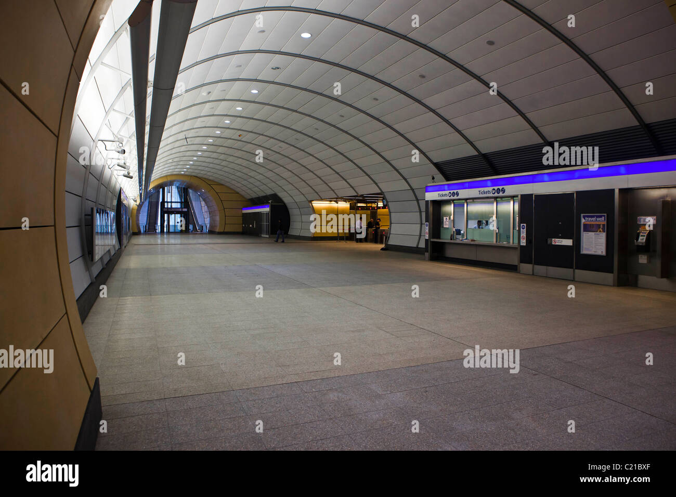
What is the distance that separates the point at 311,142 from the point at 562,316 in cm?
2236

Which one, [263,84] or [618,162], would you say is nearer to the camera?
[618,162]

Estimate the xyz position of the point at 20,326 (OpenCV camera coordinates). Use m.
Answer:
(-1.63, 0.40, 2.29)

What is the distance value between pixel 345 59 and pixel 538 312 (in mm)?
11584

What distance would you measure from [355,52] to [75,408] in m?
15.0

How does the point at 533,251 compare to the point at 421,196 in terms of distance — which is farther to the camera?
the point at 421,196

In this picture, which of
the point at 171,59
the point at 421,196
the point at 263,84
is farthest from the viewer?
the point at 421,196

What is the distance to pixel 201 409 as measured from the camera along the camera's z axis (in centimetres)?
429

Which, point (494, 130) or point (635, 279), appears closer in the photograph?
point (635, 279)

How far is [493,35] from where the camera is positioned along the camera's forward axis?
12734 millimetres

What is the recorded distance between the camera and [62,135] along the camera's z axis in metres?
3.29

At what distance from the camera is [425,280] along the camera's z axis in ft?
46.4

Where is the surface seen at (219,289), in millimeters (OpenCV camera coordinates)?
(-3196, 1112, 12000)

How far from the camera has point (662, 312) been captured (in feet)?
30.1

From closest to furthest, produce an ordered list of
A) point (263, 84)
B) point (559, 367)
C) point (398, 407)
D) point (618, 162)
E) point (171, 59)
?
1. point (398, 407)
2. point (559, 367)
3. point (171, 59)
4. point (618, 162)
5. point (263, 84)

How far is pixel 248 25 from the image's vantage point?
13469 mm

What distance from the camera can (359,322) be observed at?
8.19 metres

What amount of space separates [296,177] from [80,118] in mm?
30273

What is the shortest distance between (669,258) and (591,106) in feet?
16.8

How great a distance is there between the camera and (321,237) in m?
41.6

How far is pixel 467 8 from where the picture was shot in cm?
1184

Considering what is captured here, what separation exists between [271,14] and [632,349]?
12289 millimetres

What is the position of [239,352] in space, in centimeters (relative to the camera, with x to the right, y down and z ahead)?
(-137, 146, 623)
